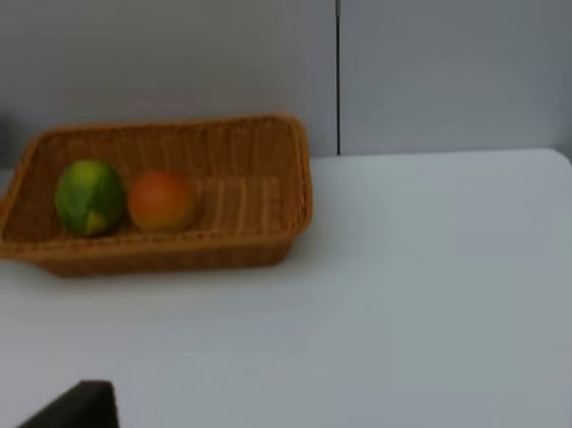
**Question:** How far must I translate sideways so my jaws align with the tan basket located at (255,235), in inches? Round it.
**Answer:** Left: 2 inches

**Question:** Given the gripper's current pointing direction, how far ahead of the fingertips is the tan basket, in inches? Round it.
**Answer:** 17 inches

